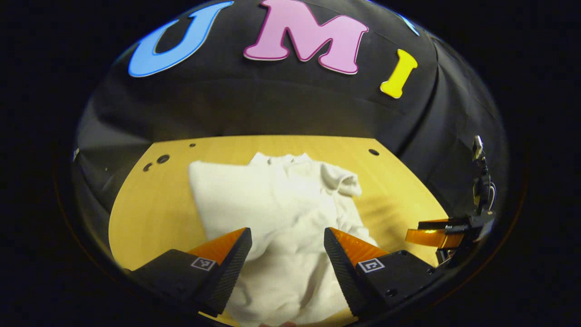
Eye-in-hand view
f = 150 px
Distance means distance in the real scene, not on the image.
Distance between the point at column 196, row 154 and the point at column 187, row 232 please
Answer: 29.5 centimetres.
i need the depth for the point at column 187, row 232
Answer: 19.5 centimetres.
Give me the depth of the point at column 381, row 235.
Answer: 23.3 centimetres.
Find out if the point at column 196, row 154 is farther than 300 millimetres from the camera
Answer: Yes.
